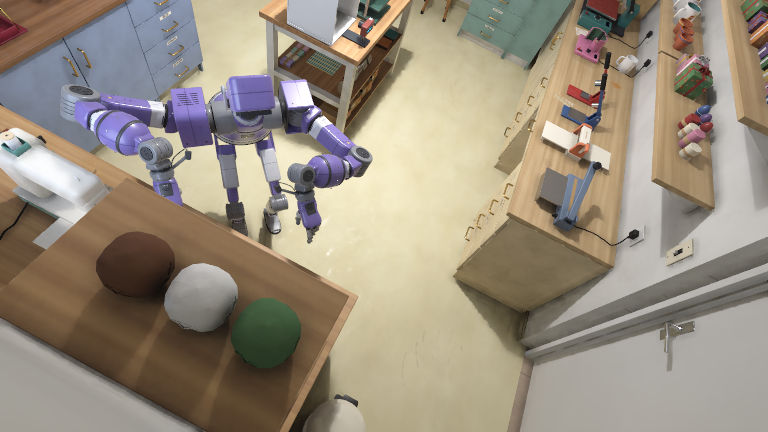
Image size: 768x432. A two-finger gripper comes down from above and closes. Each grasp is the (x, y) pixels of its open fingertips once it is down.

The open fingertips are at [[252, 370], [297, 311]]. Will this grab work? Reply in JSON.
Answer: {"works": true}

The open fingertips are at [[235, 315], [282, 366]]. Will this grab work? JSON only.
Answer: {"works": true}

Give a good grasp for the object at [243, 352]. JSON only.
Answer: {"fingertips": [[251, 368], [292, 307]]}

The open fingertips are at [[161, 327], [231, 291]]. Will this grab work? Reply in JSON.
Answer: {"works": false, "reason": "finger_hits_object"}

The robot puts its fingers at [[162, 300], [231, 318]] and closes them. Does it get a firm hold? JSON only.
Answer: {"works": true}

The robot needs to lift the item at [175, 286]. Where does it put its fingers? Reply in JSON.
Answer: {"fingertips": [[194, 333], [227, 270]]}

